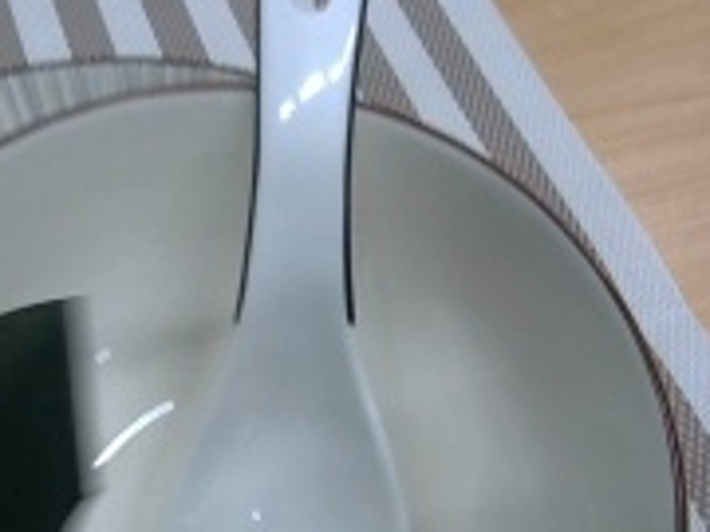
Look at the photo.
The estimated depth of pixel (491, 313) from the camera is 13.4 cm.
Between pixel (175, 45) and pixel (96, 273), the distance is 11.3 cm.
The Euclidean distance from pixel (293, 285) to pixel (491, 313) measures 3.1 cm.
Pixel (96, 273) appears at a camera distance of 14.2 cm.
The range from the camera to pixel (518, 309) is 13.1 cm.
Between pixel (585, 514) and pixel (175, 45), the one lying at greater depth is pixel (175, 45).
